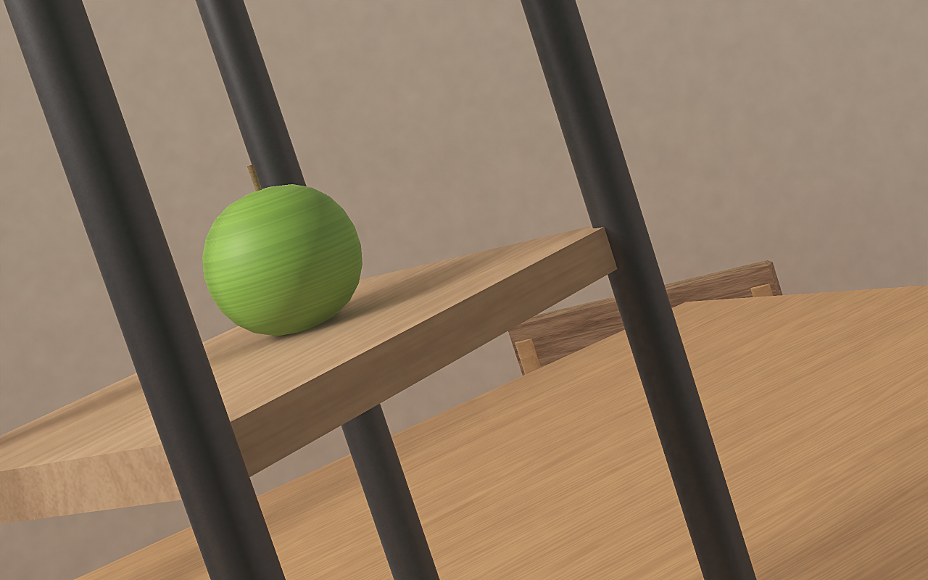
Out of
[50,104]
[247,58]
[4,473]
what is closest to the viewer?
[50,104]

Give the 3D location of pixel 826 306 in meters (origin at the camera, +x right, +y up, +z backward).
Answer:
(0.328, -0.015, -1.552)

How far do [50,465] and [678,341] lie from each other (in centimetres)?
26.2

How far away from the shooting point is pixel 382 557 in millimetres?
1209

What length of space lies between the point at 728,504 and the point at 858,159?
379.1cm

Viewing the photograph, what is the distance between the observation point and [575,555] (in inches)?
42.17

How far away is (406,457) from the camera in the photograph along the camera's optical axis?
1498mm

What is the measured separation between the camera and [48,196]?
12.293ft

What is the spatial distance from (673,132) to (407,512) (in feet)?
11.401

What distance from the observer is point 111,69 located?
378.0 centimetres

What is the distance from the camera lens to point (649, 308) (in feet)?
2.229

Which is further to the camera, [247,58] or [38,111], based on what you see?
[38,111]

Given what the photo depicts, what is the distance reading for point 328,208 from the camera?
647mm

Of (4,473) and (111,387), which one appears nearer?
(4,473)

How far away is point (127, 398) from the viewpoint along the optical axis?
24.98 inches

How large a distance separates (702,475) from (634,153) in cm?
351.5

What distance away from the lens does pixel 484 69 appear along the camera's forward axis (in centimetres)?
404.3

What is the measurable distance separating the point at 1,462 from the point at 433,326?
152 millimetres

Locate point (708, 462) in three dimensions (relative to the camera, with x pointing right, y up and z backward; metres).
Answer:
(0.098, -0.070, -0.689)

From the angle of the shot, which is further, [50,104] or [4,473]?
[4,473]

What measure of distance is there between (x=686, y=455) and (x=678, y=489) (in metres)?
0.017

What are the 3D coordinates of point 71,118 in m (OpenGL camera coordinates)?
(-0.109, 0.048, -0.476)

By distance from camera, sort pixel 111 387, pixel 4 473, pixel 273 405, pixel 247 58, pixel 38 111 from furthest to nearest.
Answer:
1. pixel 38 111
2. pixel 247 58
3. pixel 111 387
4. pixel 4 473
5. pixel 273 405
